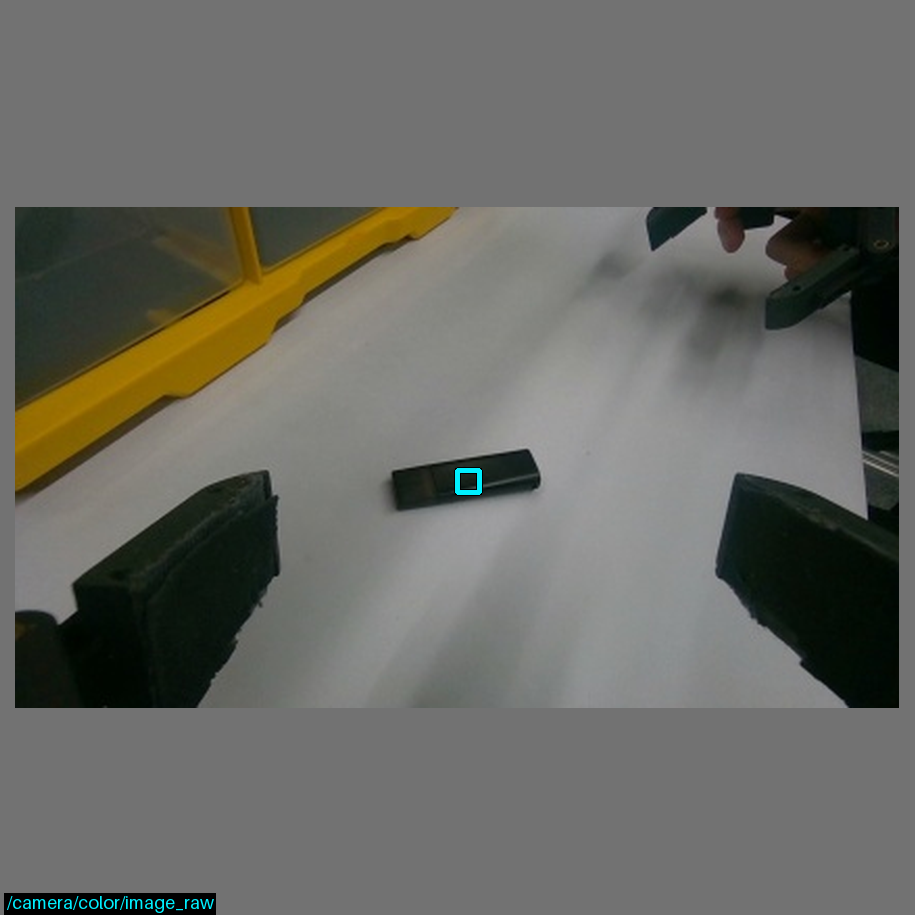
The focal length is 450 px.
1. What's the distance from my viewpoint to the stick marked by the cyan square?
about 18.5 cm
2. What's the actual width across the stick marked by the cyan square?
about 1.6 cm
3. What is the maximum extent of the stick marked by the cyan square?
about 6.1 cm
